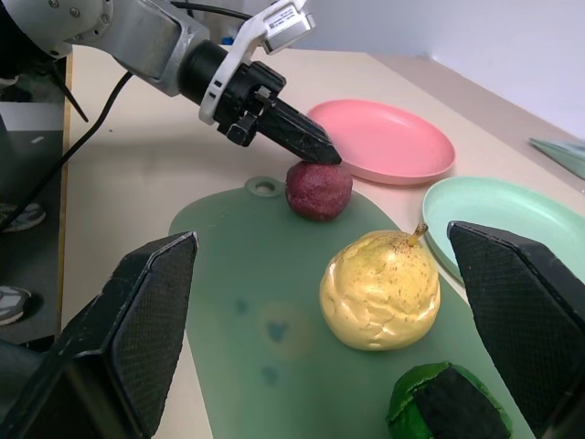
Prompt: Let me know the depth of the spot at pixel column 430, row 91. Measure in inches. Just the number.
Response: 26

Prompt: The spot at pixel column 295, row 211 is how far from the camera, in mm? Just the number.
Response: 316

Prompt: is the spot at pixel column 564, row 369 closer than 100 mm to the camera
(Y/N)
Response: Y.

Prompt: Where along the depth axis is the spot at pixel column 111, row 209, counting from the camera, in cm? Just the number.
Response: 31

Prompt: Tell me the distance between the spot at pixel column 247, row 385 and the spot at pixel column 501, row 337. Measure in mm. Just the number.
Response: 168

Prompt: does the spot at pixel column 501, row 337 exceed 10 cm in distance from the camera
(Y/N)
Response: N.

